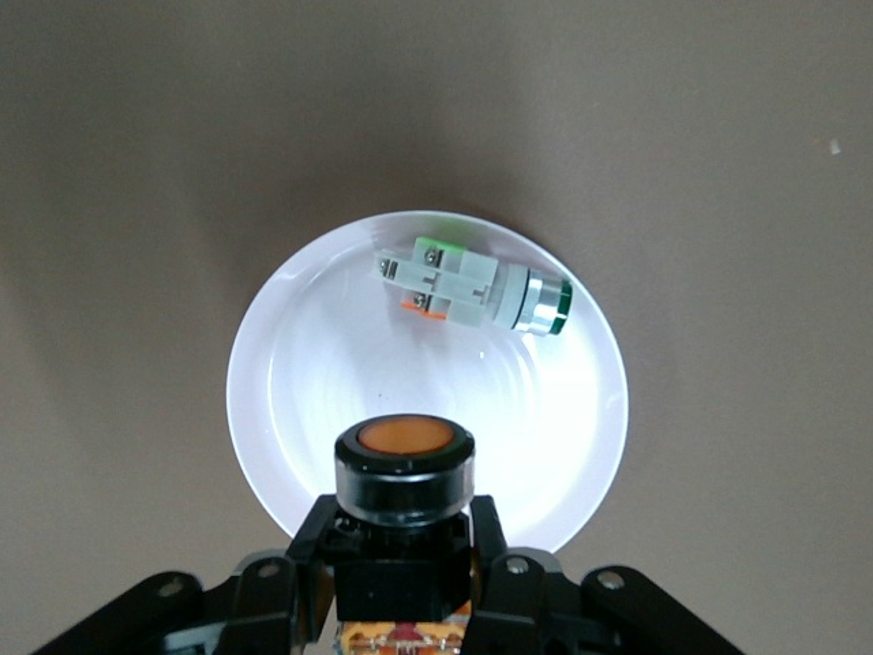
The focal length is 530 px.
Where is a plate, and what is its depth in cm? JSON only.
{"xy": [329, 355], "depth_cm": 25.5}
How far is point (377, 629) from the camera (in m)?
0.127
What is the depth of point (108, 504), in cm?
28.2
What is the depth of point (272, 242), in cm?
24.6
